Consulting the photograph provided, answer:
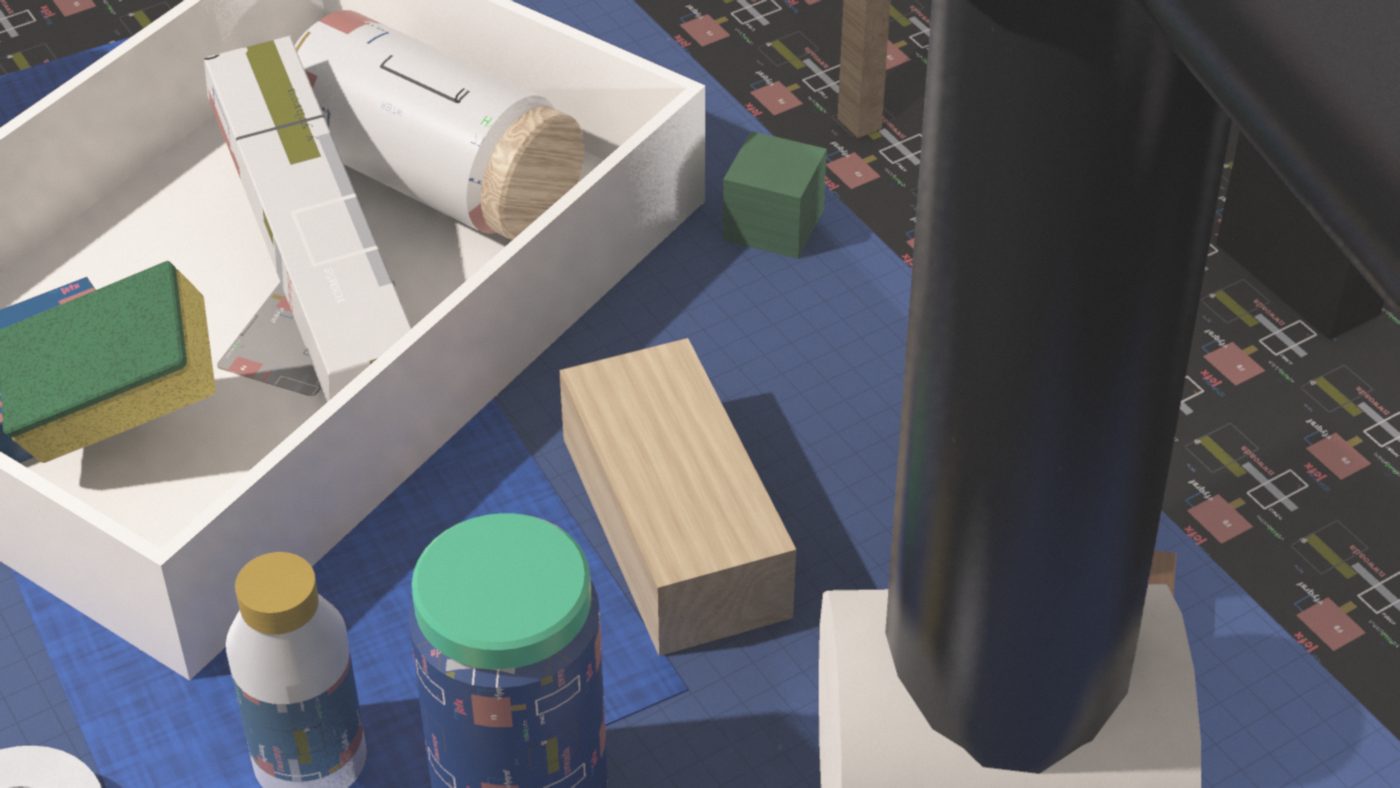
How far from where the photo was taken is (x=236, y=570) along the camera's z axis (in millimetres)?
996

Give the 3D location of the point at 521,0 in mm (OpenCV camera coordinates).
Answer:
(-102, -224, 1343)

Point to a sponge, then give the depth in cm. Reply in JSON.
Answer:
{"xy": [105, 362], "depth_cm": 103.2}

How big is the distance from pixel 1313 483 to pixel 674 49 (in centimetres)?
123.6

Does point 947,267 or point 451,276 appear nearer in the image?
point 947,267

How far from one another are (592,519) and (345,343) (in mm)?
141

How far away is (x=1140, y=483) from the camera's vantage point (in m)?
0.658

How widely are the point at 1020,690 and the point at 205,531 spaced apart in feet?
1.302

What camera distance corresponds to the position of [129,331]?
103.6 cm

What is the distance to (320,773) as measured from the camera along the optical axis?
3.102ft

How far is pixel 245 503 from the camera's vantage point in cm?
98.0

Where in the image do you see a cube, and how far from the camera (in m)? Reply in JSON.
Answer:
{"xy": [774, 194], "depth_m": 1.165}

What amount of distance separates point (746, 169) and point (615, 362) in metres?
0.156

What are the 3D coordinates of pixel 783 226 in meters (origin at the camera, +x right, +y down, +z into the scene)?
(0.042, -0.084, 1.177)

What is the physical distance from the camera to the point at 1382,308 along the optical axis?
2.500 meters

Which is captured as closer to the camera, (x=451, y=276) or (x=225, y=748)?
(x=225, y=748)

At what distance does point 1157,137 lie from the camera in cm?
57.1

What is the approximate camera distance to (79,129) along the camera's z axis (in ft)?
3.872

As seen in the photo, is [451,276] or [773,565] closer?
[773,565]
